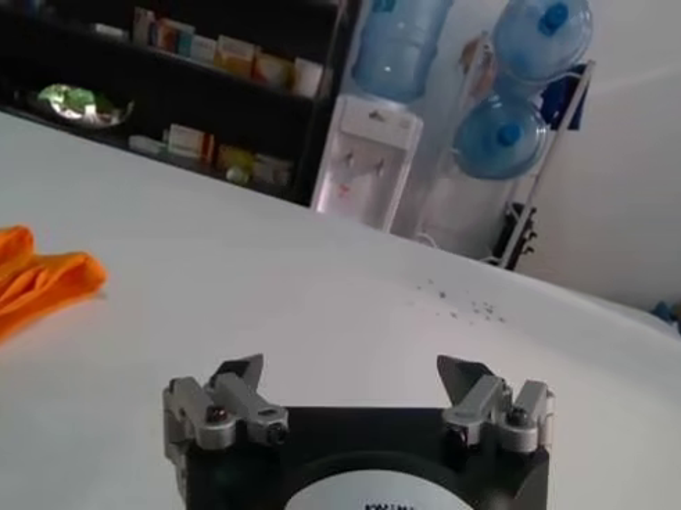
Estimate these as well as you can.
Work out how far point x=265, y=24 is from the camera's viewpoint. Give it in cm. 175
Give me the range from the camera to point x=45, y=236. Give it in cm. 42
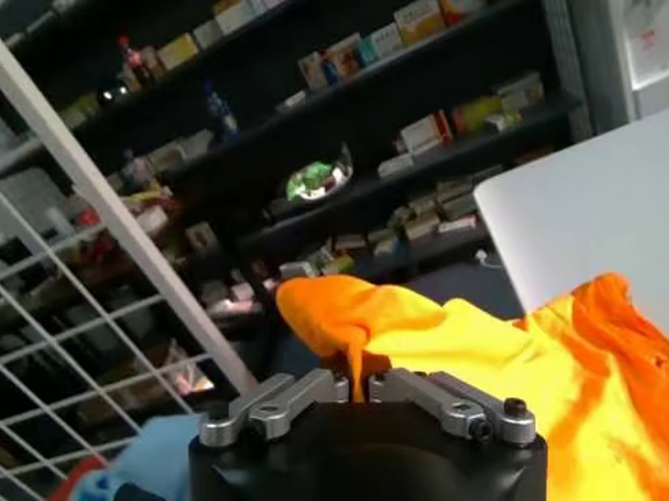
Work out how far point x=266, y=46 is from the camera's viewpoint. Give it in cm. 169
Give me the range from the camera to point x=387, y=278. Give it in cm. 183
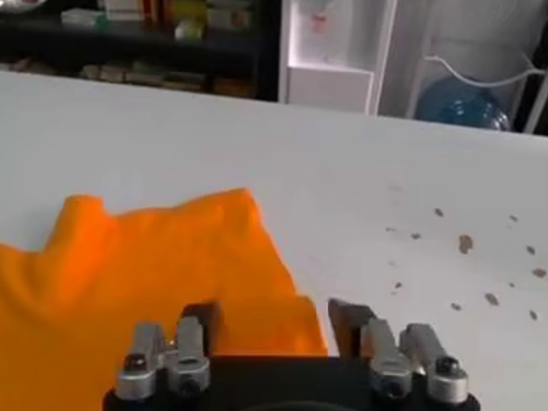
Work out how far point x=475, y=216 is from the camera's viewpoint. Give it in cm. 32
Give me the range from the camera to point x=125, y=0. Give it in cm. 158
